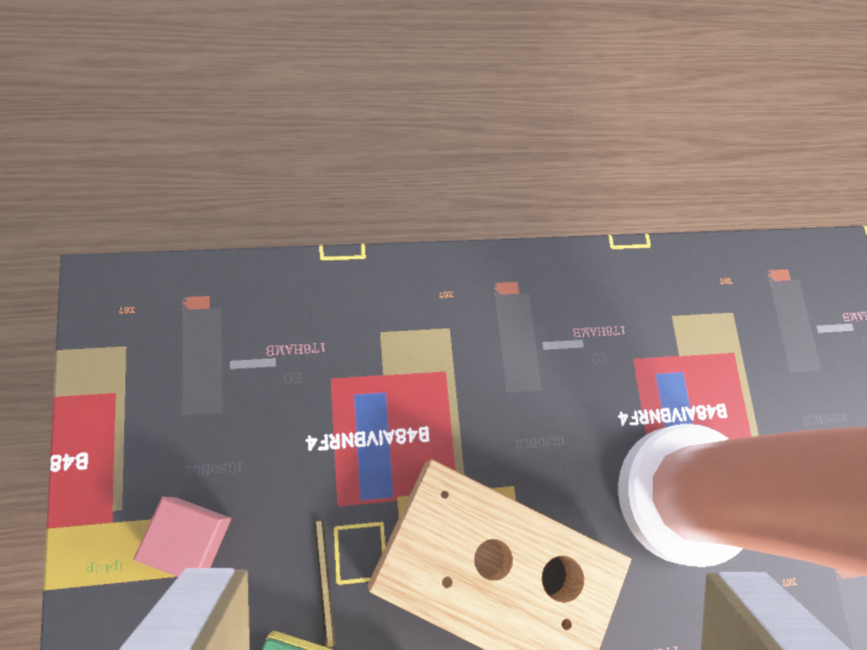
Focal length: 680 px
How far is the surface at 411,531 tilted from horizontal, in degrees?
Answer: 0
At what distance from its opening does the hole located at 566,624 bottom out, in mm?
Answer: 12
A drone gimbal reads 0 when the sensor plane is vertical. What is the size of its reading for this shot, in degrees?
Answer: 73
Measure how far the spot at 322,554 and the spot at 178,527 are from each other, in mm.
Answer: 86
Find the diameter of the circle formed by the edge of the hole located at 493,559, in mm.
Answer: 23
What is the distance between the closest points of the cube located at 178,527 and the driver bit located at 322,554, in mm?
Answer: 50
